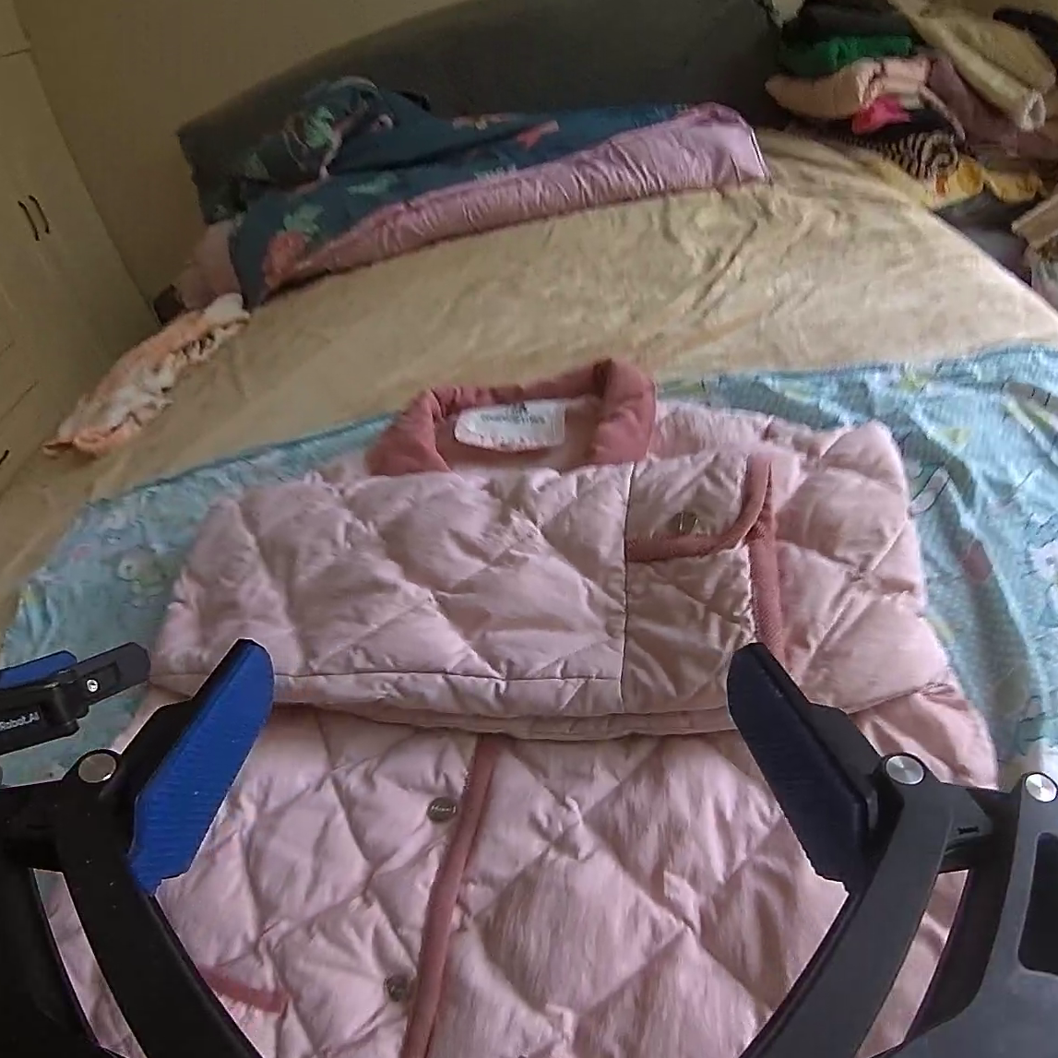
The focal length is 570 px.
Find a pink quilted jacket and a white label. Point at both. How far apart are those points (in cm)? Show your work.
Pink quilted jacket: pixel (502, 845), depth ≈ 22.2 cm
White label: pixel (522, 424), depth ≈ 45.5 cm
Gap in the image plane ≈ 21.6 cm
Depth gap = 45.5 - 22.2 = 23.3 cm
Distance = sqrt(gap in the image plane^2 + depth gap^2) = sqrt(21.6^2 + 23.3^2) = 31.8 cm
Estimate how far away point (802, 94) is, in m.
1.135
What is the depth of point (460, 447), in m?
0.451
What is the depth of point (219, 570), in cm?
37.7
